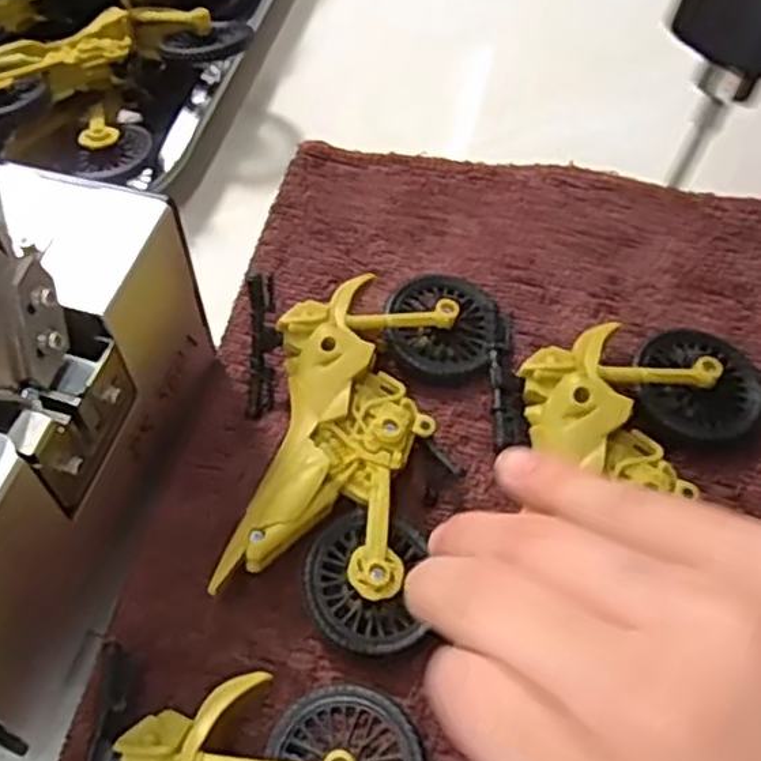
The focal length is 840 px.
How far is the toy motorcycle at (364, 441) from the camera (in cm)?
24.4
